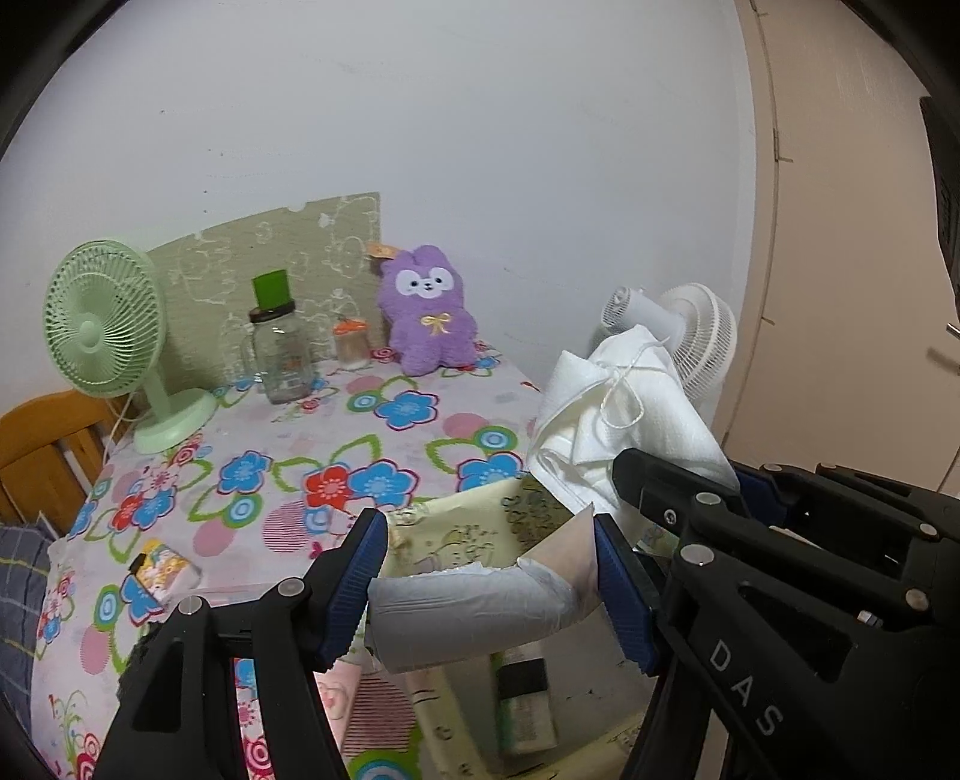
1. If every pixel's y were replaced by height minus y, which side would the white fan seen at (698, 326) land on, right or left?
right
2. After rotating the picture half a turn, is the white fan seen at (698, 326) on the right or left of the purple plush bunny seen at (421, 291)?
left
